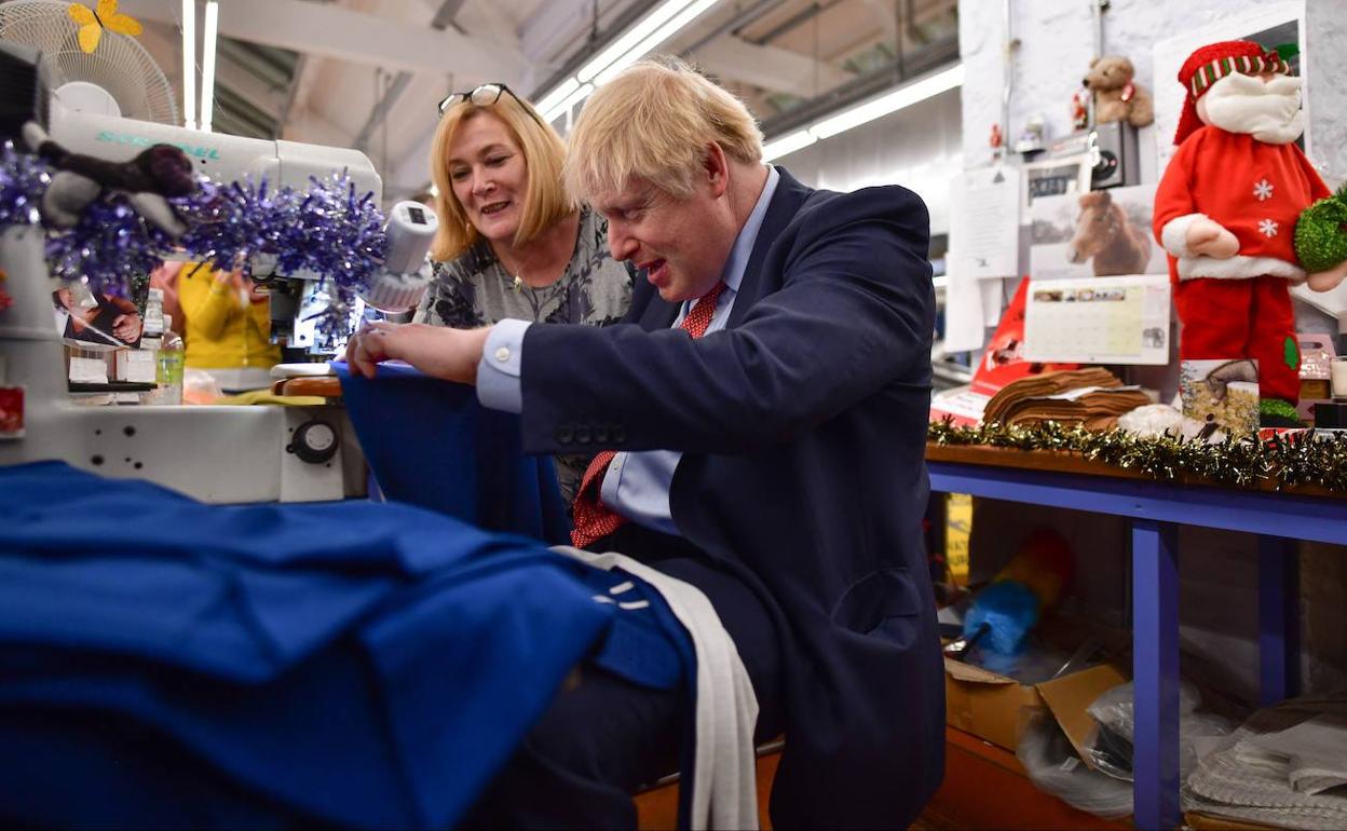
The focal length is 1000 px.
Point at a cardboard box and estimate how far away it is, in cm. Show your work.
Pixel: (1020, 700)
Endpoints: (946, 702), (1125, 682)
Size in pixels = √((1125 − 946)² + (702 − 682)²) = 180 px
Physical size ≈ 34.8 cm
Depth = focal length × physical size / size in pixels = 1000 × 34.8 / 180 = 193.3 cm
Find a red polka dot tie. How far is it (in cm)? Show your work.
Pixel: (593, 474)
Endpoints: (574, 544), (717, 283)
Size in pixels = √((717 − 574)² + (544 − 283)²) = 298 px
Physical size ≈ 37.8 cm
Depth = focal length × physical size / size in pixels = 1000 × 37.8 / 298 = 126.8 cm
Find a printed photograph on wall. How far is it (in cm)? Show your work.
Pixel: (1094, 234)
Endpoints: (1030, 243), (1150, 228)
Size in pixels = √((1150 − 1030)² + (243 − 228)²) = 121 px
Physical size ≈ 27.8 cm
Depth = focal length × physical size / size in pixels = 1000 × 27.8 / 121 = 229.8 cm
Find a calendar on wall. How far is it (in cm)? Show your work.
Pixel: (1099, 321)
Endpoints: (1025, 324), (1168, 316)
Size in pixels = √((1168 − 1025)² + (324 − 316)²) = 143 px
Physical size ≈ 31.6 cm
Depth = focal length × physical size / size in pixels = 1000 × 31.6 / 143 = 221.0 cm
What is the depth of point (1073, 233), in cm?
235.5
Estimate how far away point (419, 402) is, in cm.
106.2
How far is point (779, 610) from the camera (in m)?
1.042
